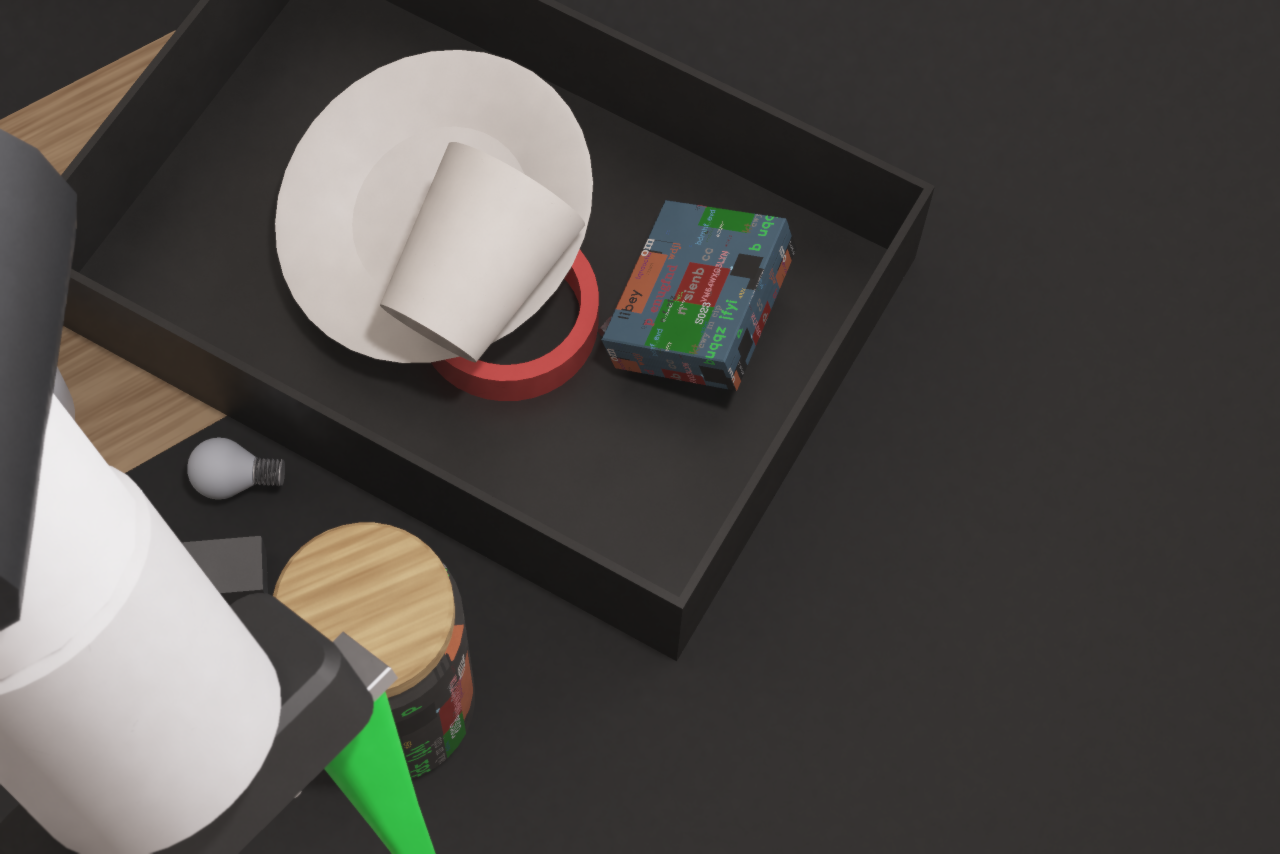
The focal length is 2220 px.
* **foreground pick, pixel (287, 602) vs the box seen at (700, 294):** Pixel (287, 602).
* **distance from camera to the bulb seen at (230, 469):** 110 centimetres.
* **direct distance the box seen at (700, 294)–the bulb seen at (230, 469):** 25 centimetres.
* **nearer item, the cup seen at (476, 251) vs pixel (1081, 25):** The cup seen at (476, 251).
